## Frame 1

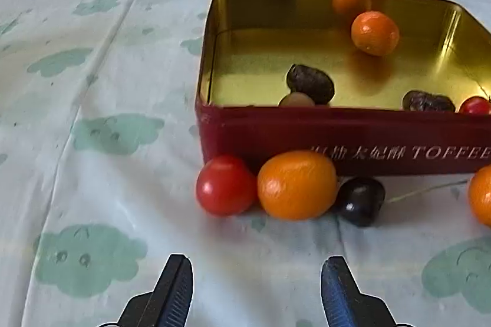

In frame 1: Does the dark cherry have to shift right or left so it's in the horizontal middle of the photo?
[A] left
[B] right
[A]
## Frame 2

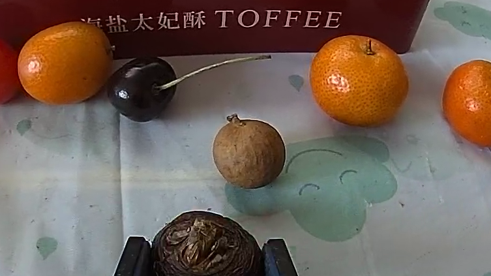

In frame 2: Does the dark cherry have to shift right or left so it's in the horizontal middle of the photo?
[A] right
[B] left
[A]
